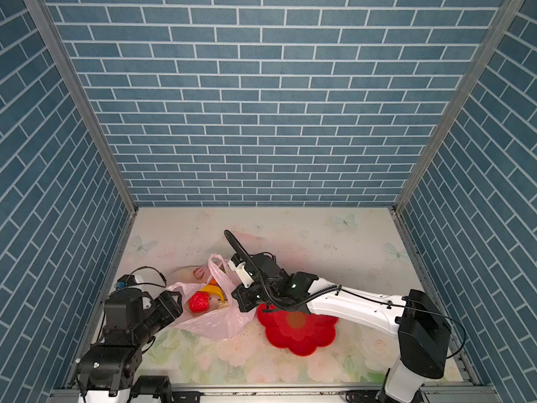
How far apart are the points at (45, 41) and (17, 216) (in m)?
0.48
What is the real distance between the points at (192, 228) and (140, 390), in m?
0.64
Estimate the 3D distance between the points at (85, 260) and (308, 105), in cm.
89.7
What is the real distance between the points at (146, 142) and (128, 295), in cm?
68.9
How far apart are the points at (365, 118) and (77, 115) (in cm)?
95.1
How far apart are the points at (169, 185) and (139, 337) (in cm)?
76.5
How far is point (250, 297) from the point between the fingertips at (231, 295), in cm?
11.3
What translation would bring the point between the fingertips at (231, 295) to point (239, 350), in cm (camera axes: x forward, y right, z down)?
4.4, 1.8, 17.7
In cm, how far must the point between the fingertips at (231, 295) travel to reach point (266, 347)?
20.5
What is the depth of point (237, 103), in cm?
91.3
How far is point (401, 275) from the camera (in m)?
1.04
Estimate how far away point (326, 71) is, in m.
0.84
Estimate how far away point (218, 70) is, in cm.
83.7
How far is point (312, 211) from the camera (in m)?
1.23
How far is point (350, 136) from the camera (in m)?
1.01
